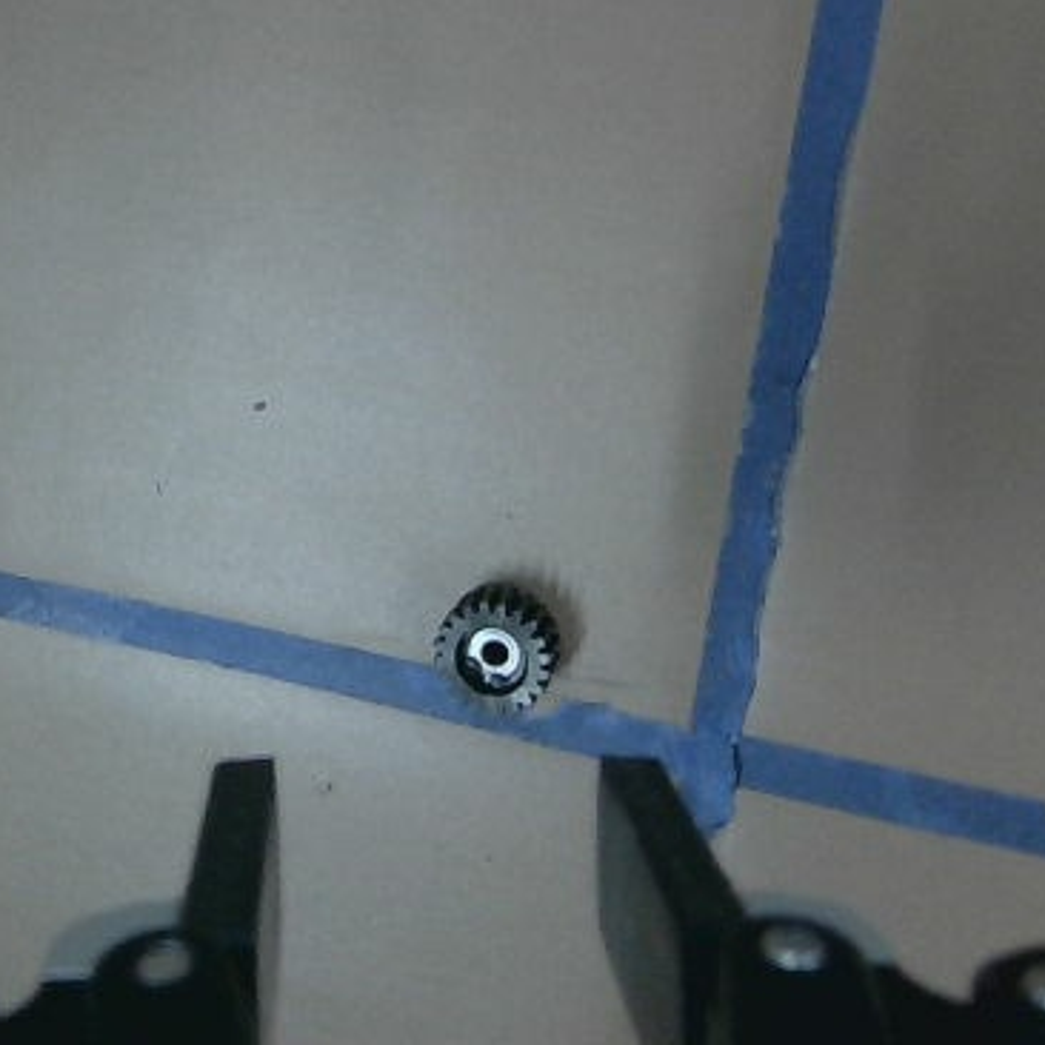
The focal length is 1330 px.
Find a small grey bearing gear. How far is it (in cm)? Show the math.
Pixel: (498, 638)
Opposite edges: (458, 603), (545, 690)
Size in the image = √((545 - 458)² + (690 - 603)²) = 123 px
True size ≈ 2.1 cm
Distance = focal length × true size / size in the image = 1330 × 2.1 / 123 = 22.7 cm
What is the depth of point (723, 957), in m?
0.113
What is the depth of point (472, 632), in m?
0.239
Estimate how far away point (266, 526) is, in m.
0.258
